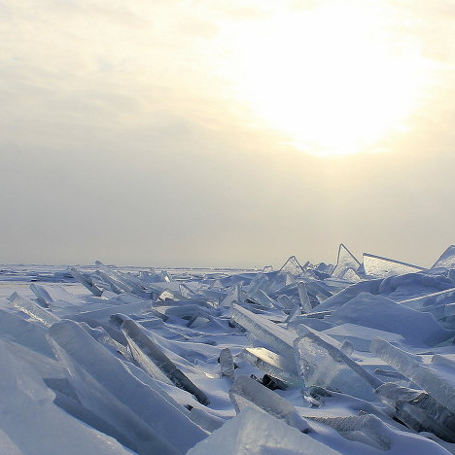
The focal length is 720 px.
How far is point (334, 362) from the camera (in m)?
2.074
